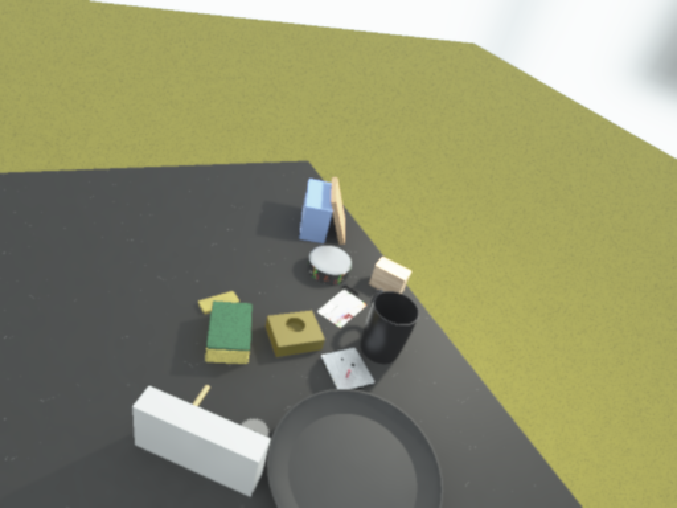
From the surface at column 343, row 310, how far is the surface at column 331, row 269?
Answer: Around 8.3 cm.
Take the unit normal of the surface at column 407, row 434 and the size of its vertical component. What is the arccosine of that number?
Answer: Around 33°.
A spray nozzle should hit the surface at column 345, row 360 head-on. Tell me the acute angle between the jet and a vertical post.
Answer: Around 1°.
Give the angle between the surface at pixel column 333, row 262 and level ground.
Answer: Around 0°.
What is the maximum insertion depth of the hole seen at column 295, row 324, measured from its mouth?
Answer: Around 1.4 cm.
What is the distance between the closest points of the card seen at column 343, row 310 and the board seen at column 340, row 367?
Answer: Around 5.4 cm.
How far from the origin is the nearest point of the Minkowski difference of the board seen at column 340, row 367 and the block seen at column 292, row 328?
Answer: Around 1.6 cm.
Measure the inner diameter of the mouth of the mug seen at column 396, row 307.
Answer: Around 7.5 cm.
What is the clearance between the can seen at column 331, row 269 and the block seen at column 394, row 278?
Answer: Around 4.3 cm.
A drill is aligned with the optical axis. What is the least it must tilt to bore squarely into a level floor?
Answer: Around 53°.
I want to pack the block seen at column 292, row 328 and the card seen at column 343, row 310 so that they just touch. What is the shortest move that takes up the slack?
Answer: Around 2.8 cm.
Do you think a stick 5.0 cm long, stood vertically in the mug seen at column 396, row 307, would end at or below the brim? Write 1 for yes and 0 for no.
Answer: 1
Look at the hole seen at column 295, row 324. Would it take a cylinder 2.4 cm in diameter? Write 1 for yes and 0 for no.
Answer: 1
